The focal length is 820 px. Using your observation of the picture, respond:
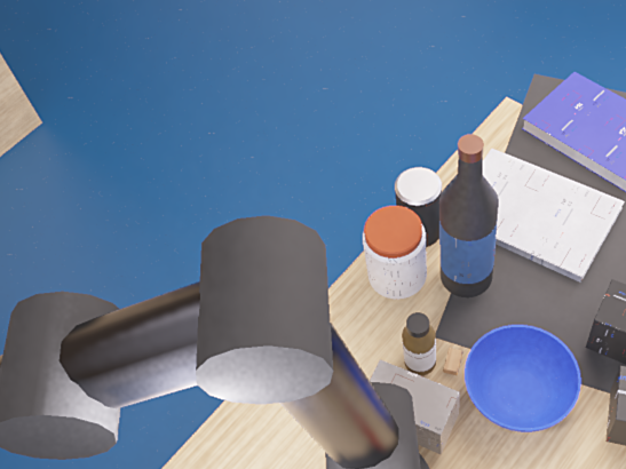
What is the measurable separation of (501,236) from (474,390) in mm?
253

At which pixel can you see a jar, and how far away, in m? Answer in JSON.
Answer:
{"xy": [395, 252], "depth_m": 1.094}

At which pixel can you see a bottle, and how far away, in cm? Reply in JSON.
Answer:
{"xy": [468, 224], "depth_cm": 102.7}

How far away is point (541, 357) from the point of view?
3.605ft

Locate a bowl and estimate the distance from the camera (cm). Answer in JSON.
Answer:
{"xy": [522, 378], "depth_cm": 109.8}

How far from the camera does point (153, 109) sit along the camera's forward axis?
96.37 inches

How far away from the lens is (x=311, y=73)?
2442 millimetres

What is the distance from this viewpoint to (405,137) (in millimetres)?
2256

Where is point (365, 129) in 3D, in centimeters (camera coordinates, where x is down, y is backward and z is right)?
(-29.5, -229.1, 14.8)

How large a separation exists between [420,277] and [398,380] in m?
0.179

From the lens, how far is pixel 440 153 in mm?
2208

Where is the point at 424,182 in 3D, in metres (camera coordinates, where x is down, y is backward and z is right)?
(-0.074, -1.155, 0.157)

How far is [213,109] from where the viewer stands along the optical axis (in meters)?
2.415

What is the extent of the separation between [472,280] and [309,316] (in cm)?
59.6

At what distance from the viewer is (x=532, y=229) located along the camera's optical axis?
121.0cm

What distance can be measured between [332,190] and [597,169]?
1.006m

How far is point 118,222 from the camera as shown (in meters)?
2.226
